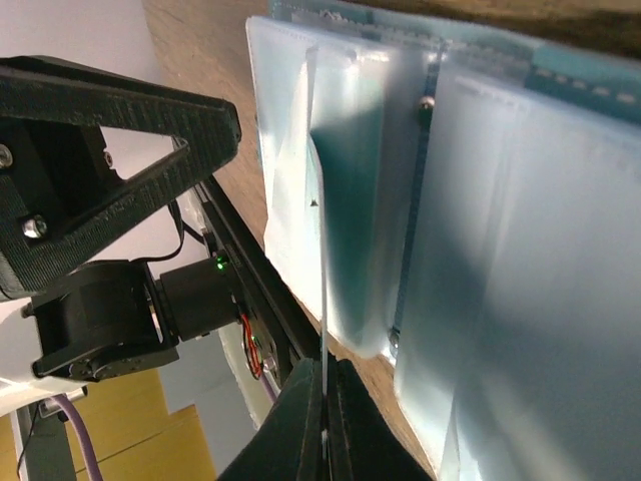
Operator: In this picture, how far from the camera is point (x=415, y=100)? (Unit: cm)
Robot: 7.7 centimeters
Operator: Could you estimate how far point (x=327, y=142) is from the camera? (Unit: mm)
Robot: 96 millimeters
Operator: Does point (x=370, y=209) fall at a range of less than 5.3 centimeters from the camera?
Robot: no
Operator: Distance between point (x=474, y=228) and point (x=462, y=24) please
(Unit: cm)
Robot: 3.6 centimeters
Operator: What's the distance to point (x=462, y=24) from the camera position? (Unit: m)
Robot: 0.068 meters
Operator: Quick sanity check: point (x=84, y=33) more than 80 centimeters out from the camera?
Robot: no
